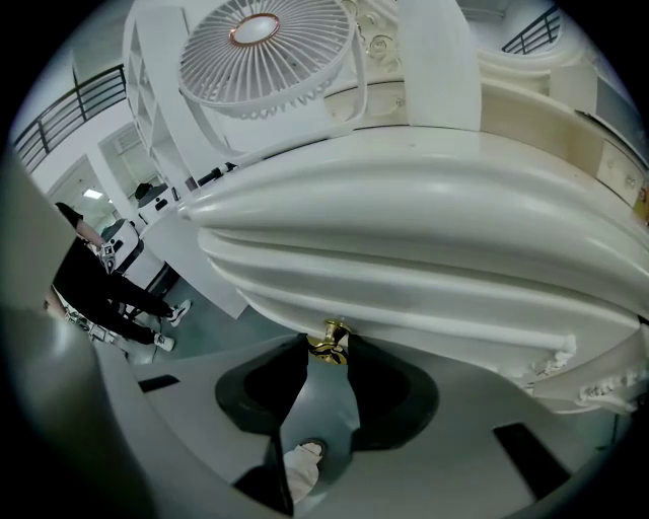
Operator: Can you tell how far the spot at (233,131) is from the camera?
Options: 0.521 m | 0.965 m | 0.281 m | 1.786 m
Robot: 0.521 m
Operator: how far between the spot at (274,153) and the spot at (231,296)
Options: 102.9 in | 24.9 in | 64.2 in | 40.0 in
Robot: 40.0 in
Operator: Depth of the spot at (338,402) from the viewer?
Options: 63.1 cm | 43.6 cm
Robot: 43.6 cm
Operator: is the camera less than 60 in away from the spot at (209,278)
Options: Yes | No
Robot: Yes
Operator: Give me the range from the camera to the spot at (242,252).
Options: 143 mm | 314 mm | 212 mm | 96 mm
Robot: 96 mm
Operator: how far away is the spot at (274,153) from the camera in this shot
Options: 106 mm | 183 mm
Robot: 106 mm
